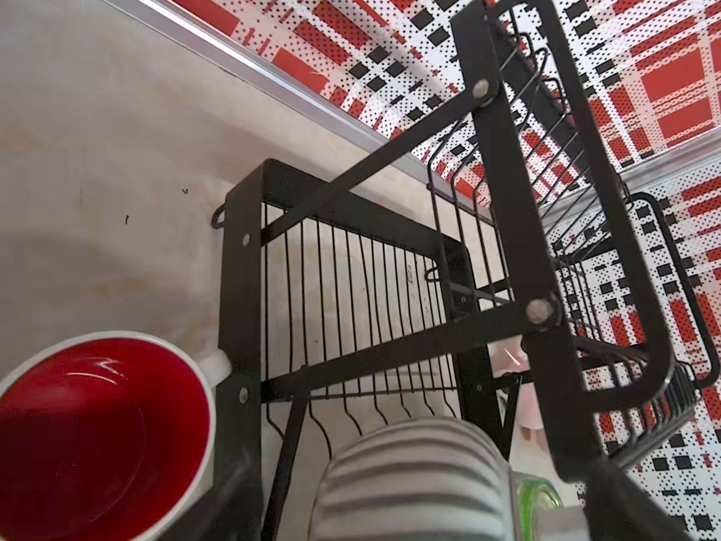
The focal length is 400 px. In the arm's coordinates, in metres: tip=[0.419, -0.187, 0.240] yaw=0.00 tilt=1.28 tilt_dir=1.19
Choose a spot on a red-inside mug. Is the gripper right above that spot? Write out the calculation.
Red-inside mug: at (77, 457)
Where the gripper would land: (137, 525)
Error right in the picture ≈ -0.022 m
Error up in the picture ≈ 0.030 m
Picture right, in the arm's axes = (cos(yaw), sin(yaw)) = (cos(0.00), sin(0.00)) = (1.000, 0.000)
Picture up, in the arm's axes = (-sin(yaw), cos(yaw)) = (0.000, 1.000)
Move = error right × picture right + error up × picture up = -0.022 × (1.000, 0.000) + 0.030 × (0.000, 1.000) = (-0.022, 0.030) m
Goal = tip + move = (0.419, -0.187) + (-0.022, 0.030) = (0.397, -0.157) m
Distance to move = √((-0.022)² + 0.030²) = 0.037 m
Lined up (within 0.02 m)? 0.037 ≥ 0.02, so no
